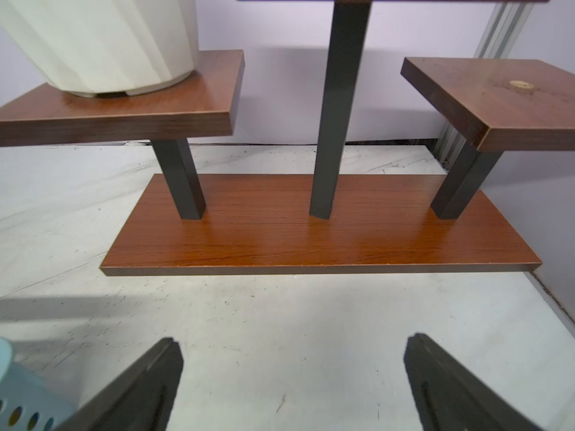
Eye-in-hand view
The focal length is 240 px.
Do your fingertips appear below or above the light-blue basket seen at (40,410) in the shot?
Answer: above
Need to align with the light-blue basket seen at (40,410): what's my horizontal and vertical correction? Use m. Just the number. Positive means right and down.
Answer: [-0.155, 0.081]
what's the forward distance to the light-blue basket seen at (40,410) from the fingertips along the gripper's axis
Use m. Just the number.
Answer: 0.018
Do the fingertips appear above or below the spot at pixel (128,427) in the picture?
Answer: above
